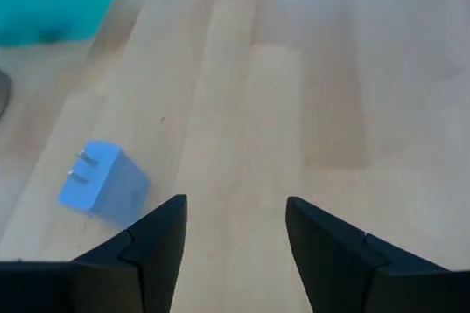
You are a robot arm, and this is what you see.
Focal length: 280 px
What is the current distance between the fingertips and the blue block at pixel column 106, row 186?
Options: 34.5 inches | 8.0 inches | 3.9 inches | 16.6 inches

3.9 inches

